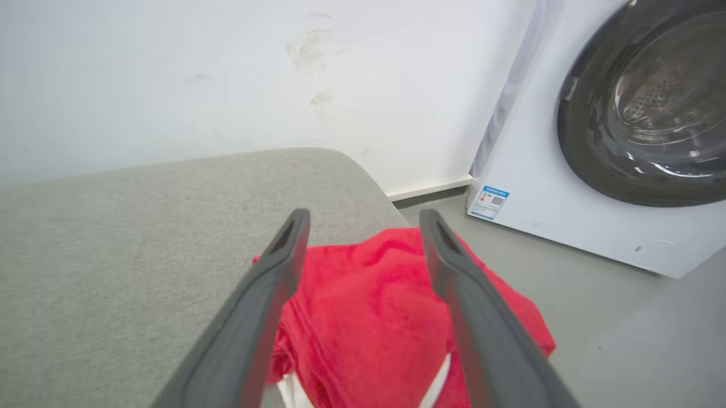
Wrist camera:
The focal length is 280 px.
What's the depth of the floor @ (568, 294) in this frame? Tell me briefly.
=> Close to 27.2 inches.
What depth does the camera see the garment @ (369, 318) at? Answer in a sentence.
=> It's about 7.4 inches away.
How big is the depth gap between point (597, 199) and the white washing machine @ (596, 159)? Tell me briefly.
=> Roughly 3.9 inches.
